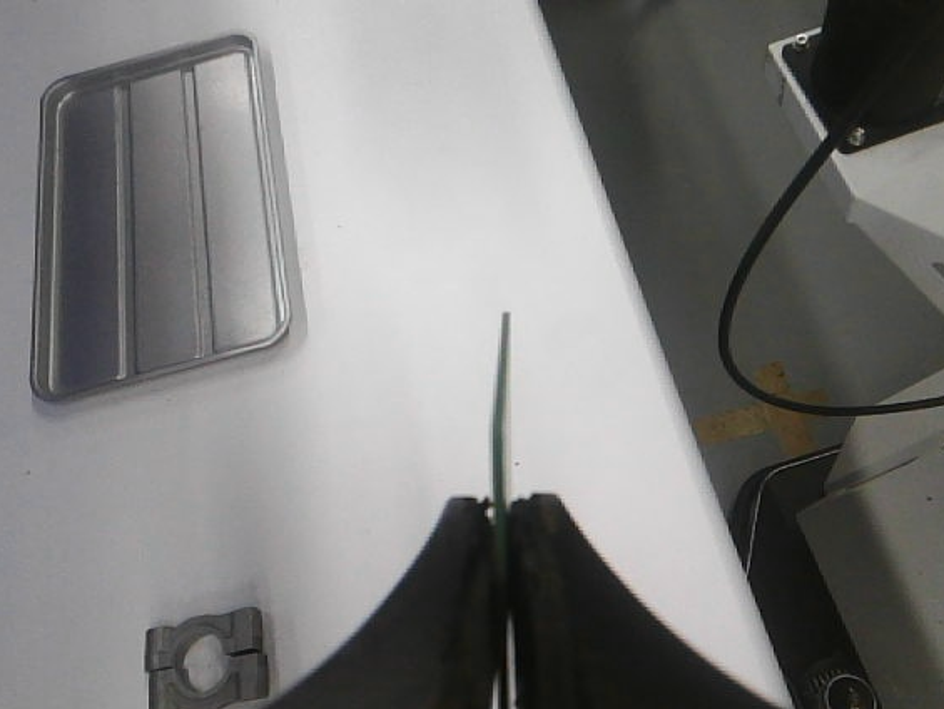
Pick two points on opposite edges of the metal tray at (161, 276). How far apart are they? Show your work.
Real size ≈ 14.3 cm
Edge pixels: (38, 227), (276, 205)
Size in pixels = √((276 - 38)² + (227 - 205)²) = 239 px
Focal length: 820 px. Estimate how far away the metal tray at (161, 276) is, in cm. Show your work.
Distance = focal length × real size / size in pixels = 820 × 14.3 / 239 = 49.1 cm
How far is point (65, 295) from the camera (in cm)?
47.1
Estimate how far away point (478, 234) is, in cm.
45.1
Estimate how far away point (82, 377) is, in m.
0.45
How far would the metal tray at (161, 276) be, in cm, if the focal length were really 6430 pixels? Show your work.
Distance = focal length × real size / size in pixels = 6430 × 14.3 / 239 = 384.7 cm
